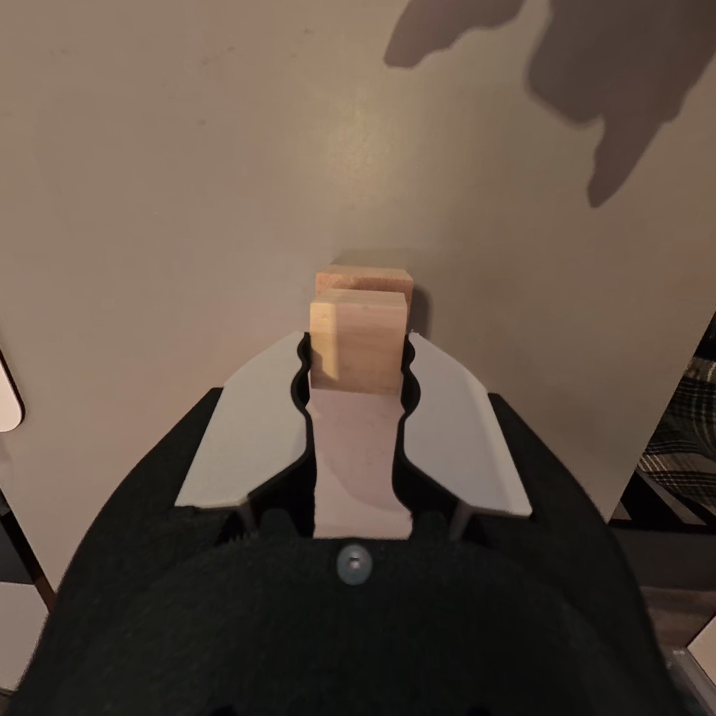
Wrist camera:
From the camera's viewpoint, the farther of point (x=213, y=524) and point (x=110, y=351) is point (x=110, y=351).
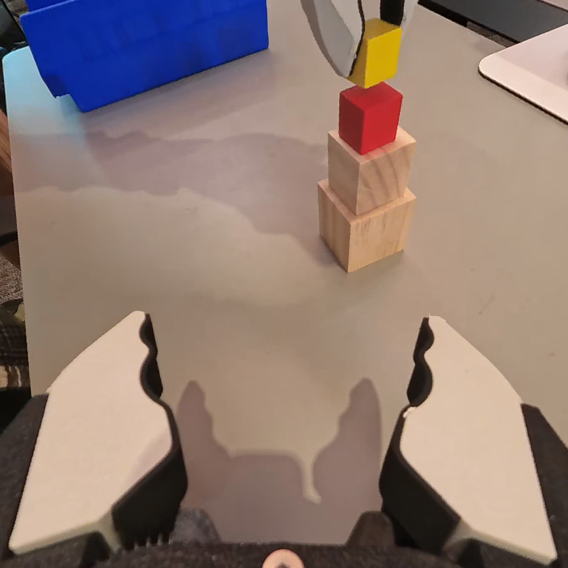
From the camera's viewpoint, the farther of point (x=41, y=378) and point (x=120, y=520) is point (x=41, y=378).
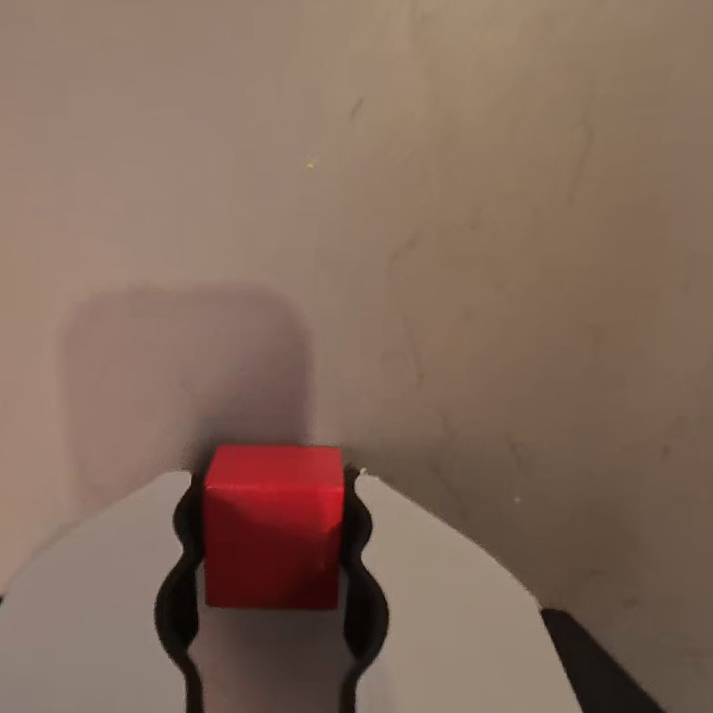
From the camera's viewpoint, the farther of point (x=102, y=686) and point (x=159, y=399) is point (x=159, y=399).
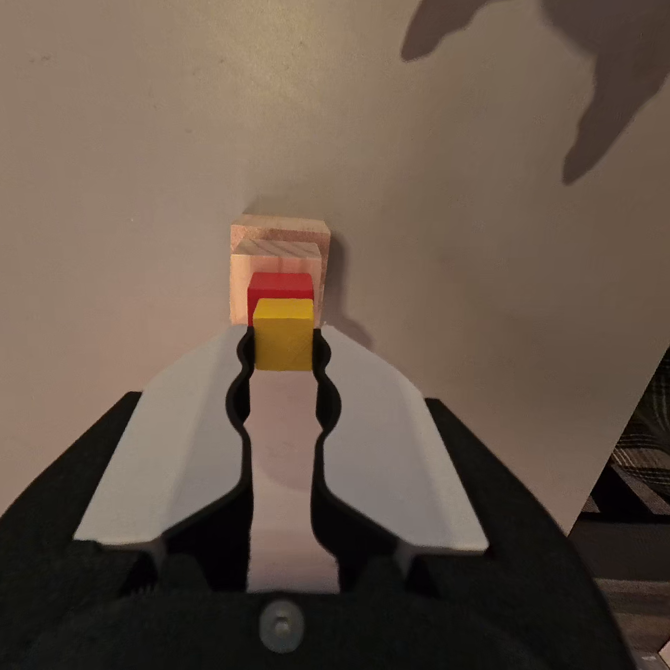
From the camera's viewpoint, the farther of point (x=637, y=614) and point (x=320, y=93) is point (x=637, y=614).
